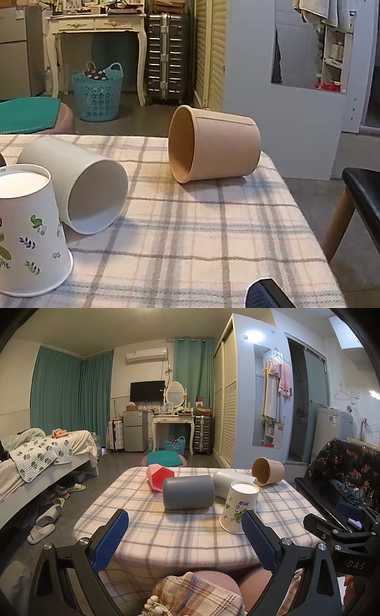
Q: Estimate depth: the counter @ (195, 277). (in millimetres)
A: 254 mm
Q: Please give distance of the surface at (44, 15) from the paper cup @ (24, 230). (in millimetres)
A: 2893 mm
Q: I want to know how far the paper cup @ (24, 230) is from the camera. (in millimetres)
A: 198 mm
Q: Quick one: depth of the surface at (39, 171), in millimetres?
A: 229 mm
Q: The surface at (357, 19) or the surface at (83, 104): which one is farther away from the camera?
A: the surface at (83, 104)
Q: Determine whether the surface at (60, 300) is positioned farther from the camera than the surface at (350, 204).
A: no
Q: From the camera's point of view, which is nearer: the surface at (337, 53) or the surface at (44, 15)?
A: the surface at (337, 53)
